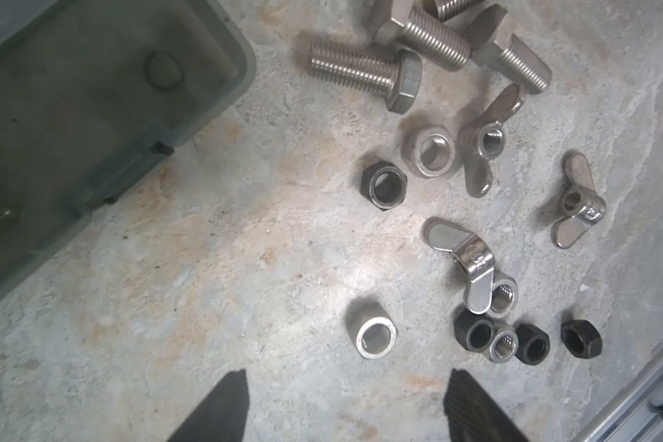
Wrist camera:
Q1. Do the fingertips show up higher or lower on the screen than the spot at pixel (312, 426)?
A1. higher

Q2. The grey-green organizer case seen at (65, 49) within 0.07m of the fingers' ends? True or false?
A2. false

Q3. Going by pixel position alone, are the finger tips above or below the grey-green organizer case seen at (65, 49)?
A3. below

